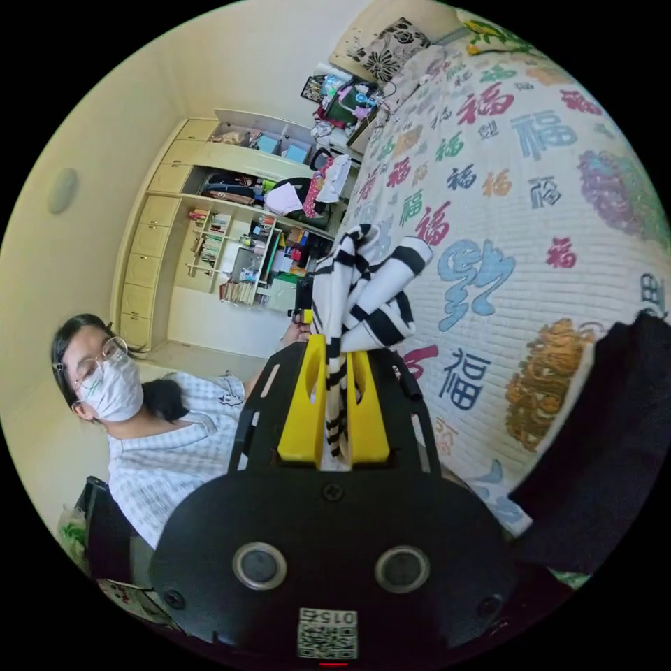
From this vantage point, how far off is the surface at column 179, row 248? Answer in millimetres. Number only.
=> 1943
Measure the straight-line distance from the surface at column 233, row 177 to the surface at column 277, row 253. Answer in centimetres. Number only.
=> 115.2
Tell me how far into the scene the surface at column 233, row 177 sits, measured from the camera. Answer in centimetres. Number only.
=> 167.0
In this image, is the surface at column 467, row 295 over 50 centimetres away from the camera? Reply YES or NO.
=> NO.
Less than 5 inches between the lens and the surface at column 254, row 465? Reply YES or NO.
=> YES.
